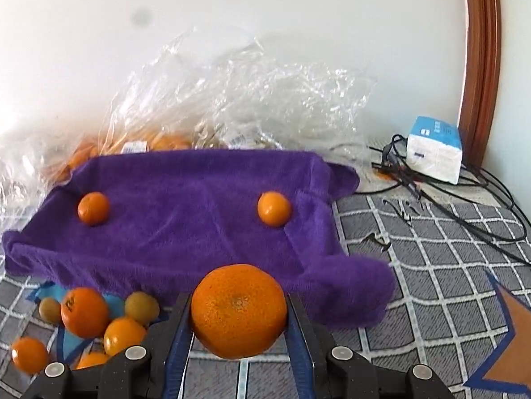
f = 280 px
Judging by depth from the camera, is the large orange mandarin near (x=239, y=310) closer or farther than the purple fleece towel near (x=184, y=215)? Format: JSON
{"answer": "closer"}
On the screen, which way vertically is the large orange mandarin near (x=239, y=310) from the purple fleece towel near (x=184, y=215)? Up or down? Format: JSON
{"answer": "down"}
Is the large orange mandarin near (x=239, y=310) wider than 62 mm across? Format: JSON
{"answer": false}
